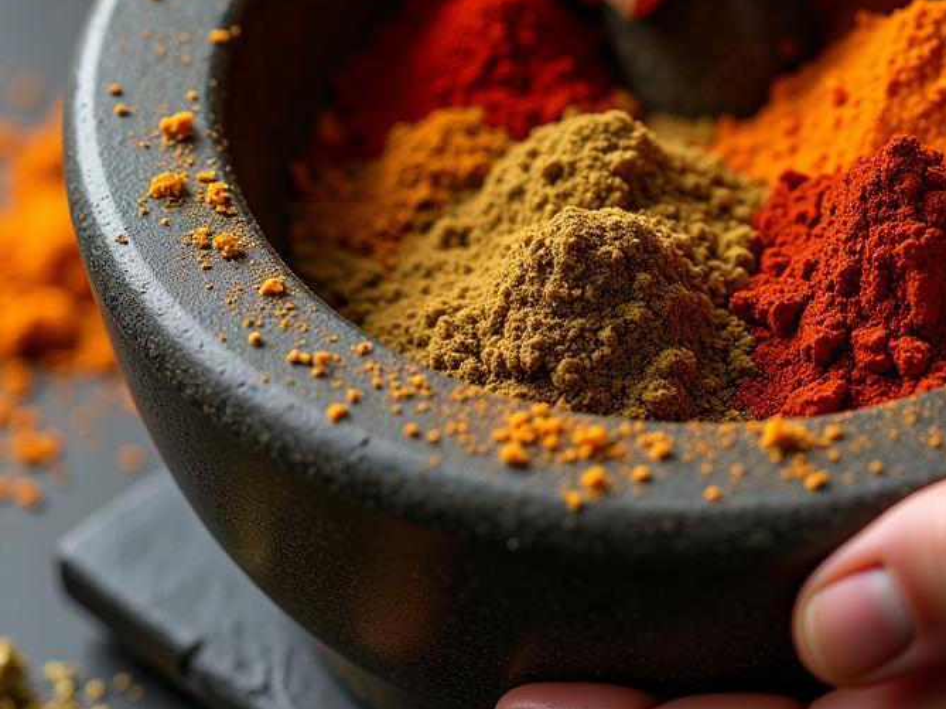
**Question:** How far away does the brown ground spice @ (x=579, y=276) sit from the point where this was shot, in inches?
**Answer:** 16.7 in

**Question:** How far away does the point at (x=467, y=6) sit from the point where this was shot, in inches?
**Answer:** 19.8 in

**Question:** How far away does the point at (x=208, y=592) sit from the point where this was shot, in inches?
**Answer:** 20.0 in

**Question:** How far away does the point at (x=311, y=44) sit from the point where this was shot, in inches?
**Answer:** 19.7 in

**Question:** How far away does the point at (x=427, y=528) sit from the point where this was shot, in inches?
**Answer:** 15.7 in

